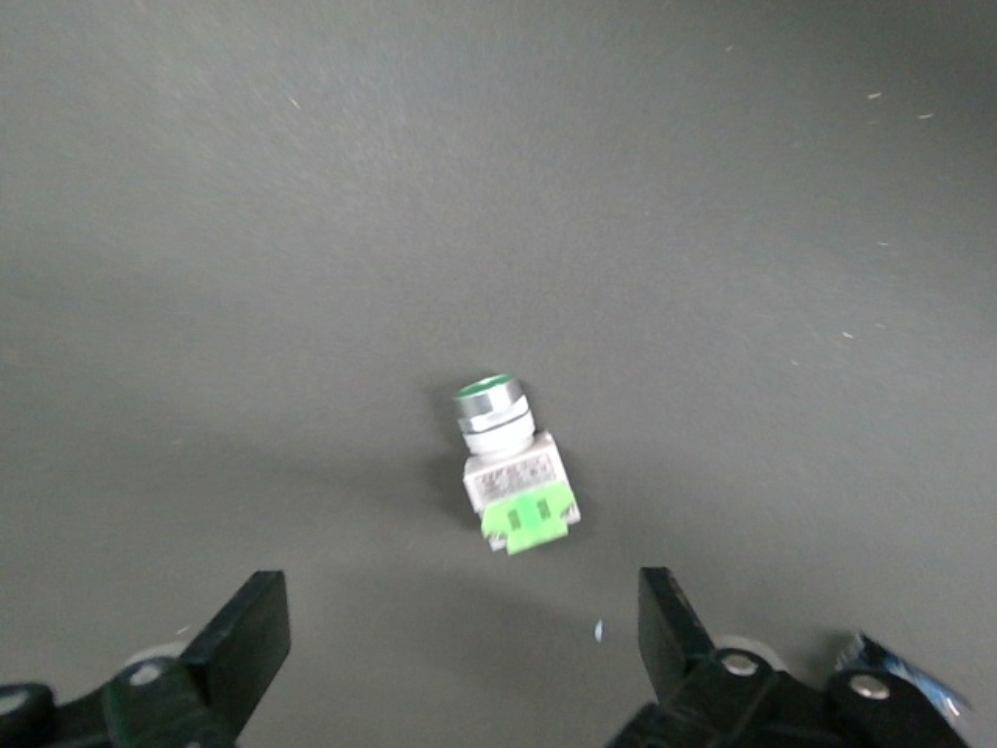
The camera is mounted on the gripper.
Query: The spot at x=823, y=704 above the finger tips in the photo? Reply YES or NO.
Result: NO
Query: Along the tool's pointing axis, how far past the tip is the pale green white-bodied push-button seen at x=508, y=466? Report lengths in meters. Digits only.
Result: 0.064
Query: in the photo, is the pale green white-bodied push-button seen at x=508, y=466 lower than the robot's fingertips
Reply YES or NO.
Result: NO
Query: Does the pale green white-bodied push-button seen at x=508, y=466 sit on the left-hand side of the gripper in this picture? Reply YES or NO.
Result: NO
